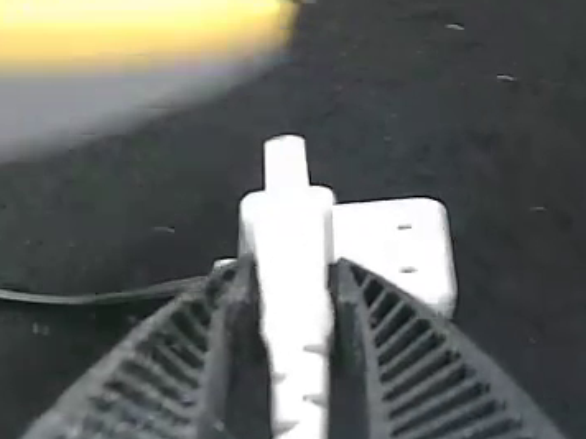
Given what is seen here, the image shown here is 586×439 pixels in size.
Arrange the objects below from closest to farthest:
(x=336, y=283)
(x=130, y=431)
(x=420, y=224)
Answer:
(x=130, y=431) < (x=336, y=283) < (x=420, y=224)

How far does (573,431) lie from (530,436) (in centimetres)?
9.6

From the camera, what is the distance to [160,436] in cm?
9.0

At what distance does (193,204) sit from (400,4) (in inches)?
3.76

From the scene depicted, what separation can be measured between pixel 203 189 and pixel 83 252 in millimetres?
36

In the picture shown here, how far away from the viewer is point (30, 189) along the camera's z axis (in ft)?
0.72

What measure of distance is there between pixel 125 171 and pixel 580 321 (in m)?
0.13

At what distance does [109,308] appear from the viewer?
0.20 meters

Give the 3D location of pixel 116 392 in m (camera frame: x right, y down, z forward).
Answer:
(-0.022, 0.022, 0.098)

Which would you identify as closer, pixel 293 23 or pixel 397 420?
pixel 397 420

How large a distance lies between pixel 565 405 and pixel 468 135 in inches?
3.13

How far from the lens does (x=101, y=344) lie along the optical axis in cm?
19.6

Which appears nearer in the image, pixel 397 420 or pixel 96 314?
pixel 397 420

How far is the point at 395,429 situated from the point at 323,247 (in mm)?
43

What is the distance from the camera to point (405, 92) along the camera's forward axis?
22.3 centimetres

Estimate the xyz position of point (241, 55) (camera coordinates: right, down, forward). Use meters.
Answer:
(-0.008, -0.026, 0.120)

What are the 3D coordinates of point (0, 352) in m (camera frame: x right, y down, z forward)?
(-0.073, 0.033, 0.198)

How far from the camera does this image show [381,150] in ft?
0.70

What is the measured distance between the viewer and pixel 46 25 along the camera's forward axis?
0.322 ft

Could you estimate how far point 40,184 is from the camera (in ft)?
0.72

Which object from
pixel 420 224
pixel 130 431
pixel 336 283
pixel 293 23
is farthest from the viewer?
pixel 293 23

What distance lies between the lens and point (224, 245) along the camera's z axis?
0.21 metres

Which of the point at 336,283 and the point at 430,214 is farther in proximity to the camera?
the point at 430,214
